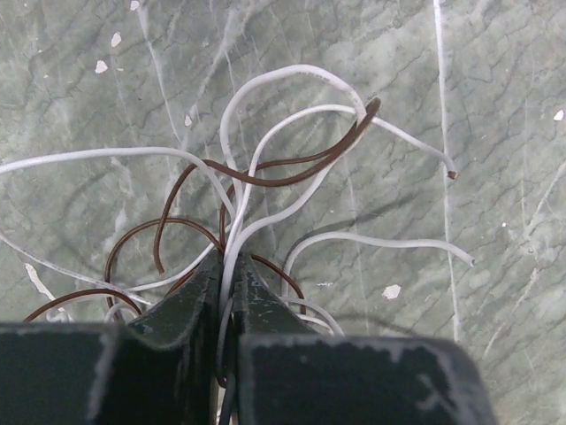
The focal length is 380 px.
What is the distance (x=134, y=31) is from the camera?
129 mm

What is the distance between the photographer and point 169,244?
5.80 inches

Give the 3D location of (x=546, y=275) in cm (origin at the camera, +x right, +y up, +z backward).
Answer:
(11.7, -2.8, -18.0)

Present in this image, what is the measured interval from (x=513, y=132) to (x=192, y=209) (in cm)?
13.3

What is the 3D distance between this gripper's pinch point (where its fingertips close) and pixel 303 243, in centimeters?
3.0

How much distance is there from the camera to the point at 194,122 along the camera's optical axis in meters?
0.139

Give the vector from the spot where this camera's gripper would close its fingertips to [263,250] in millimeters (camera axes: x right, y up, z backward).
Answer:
(12, 3, -6)

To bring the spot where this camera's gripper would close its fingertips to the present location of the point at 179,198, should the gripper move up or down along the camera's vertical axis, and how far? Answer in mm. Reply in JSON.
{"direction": "up", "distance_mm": 24}

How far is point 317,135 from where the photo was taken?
0.488 ft

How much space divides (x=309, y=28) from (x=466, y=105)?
0.228 feet

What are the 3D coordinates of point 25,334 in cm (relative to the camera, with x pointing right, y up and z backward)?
(-2.3, -1.1, -3.2)

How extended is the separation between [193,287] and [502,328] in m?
0.152

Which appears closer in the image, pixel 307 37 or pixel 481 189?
pixel 307 37

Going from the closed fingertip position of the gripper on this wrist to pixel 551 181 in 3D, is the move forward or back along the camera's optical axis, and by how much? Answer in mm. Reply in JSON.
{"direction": "forward", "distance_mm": 23}

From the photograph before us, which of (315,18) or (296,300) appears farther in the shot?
(296,300)

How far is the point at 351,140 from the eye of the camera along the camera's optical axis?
0.497 feet

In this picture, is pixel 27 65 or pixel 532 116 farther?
pixel 532 116

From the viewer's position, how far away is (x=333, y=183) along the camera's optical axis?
0.154 metres

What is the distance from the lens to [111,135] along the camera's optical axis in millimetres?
135

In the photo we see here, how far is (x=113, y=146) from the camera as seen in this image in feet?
0.446

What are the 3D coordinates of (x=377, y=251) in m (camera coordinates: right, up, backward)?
(0.039, -0.016, -0.163)

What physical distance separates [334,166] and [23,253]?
0.125m

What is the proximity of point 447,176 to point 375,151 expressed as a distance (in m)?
0.033

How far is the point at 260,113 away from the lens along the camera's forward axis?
14.3 cm

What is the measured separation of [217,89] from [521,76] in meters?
0.119
